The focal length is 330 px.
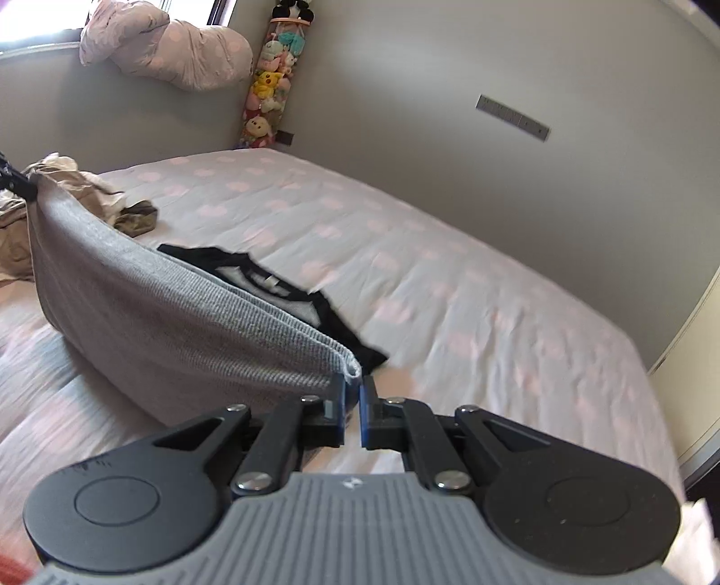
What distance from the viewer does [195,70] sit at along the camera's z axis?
1.32 m

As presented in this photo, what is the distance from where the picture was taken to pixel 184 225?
62.3cm

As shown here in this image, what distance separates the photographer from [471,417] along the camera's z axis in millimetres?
87

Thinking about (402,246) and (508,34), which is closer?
(402,246)

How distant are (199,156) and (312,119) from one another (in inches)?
48.24

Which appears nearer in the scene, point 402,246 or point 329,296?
point 329,296

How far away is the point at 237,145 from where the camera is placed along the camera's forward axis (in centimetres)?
207.8

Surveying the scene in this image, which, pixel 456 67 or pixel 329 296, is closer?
pixel 329 296

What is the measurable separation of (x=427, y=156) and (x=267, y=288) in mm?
1614

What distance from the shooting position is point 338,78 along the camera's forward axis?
1796 millimetres

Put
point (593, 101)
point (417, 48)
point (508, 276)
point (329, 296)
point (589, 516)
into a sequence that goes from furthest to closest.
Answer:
point (417, 48), point (593, 101), point (508, 276), point (329, 296), point (589, 516)

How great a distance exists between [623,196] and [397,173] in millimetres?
1386

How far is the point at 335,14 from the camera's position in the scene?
1.58m

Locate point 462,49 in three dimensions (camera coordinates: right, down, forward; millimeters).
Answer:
(618, -1456, 1452)

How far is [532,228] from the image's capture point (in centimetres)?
170.8

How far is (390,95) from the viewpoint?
1.74m

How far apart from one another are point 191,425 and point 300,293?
489mm

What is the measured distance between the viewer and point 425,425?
0.08 meters

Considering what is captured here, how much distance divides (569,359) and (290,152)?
2.11m

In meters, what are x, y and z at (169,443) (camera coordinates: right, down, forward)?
(-0.045, 0.034, 0.069)

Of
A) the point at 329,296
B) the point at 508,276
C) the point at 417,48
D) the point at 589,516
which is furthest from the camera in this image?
the point at 417,48

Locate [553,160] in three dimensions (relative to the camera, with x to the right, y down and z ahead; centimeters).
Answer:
(110.4, -79.6, 151.9)

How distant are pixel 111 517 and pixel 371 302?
593 millimetres
